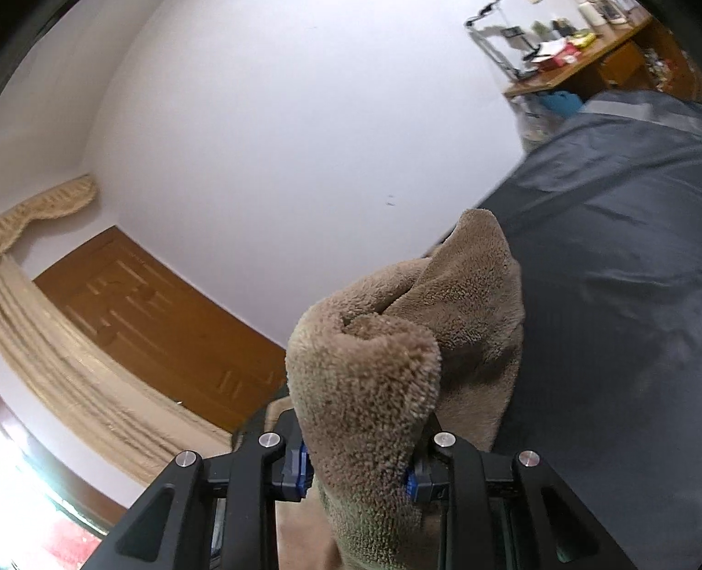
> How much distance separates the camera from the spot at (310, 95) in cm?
115.5
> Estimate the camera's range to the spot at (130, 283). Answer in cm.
129.3
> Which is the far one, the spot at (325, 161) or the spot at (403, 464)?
spot at (325, 161)
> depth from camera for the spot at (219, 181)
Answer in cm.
136.4
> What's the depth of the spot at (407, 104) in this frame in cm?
116.3
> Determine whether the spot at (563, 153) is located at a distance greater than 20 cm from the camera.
Yes
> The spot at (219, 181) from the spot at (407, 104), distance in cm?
104.2
